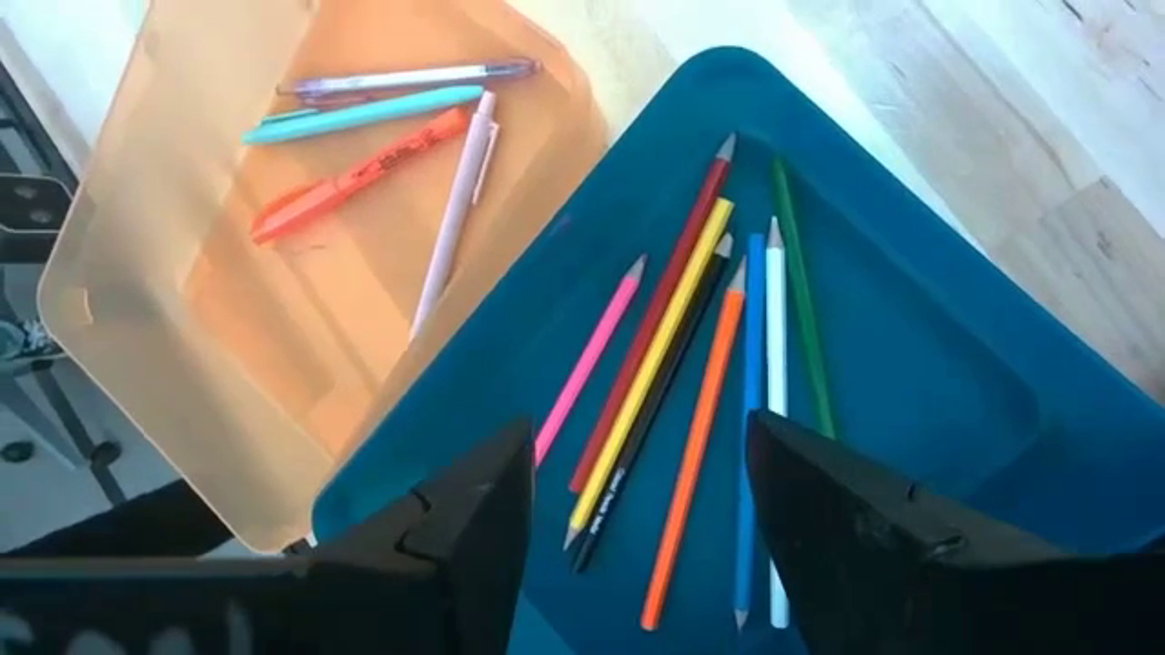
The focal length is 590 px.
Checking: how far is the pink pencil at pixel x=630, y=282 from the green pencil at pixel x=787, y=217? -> 69 millimeters
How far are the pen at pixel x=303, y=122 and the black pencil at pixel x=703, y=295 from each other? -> 222 millimeters
